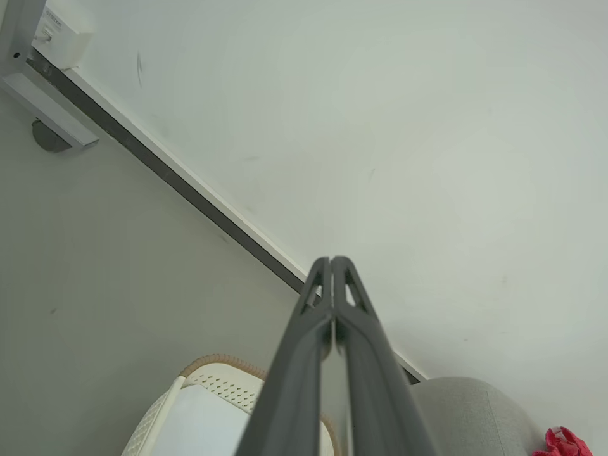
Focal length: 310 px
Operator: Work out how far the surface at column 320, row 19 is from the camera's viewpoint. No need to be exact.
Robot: 52 cm
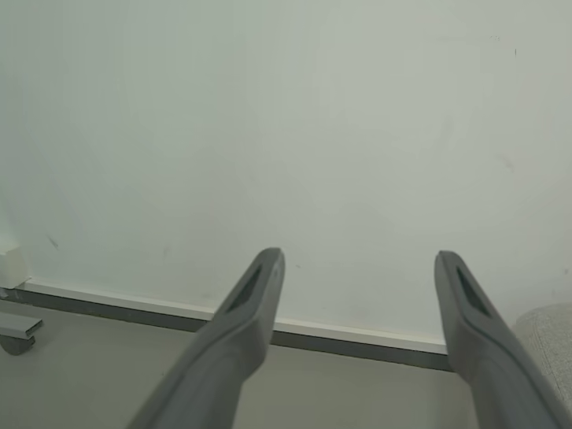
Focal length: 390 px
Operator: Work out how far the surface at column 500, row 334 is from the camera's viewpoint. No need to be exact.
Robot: 7 cm
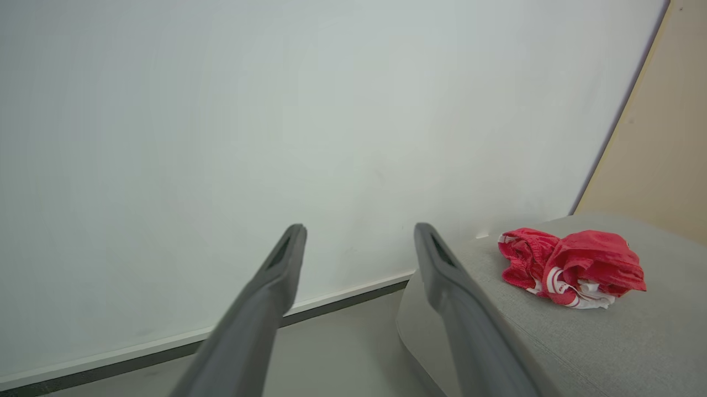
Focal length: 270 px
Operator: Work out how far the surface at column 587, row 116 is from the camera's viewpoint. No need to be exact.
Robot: 111 cm
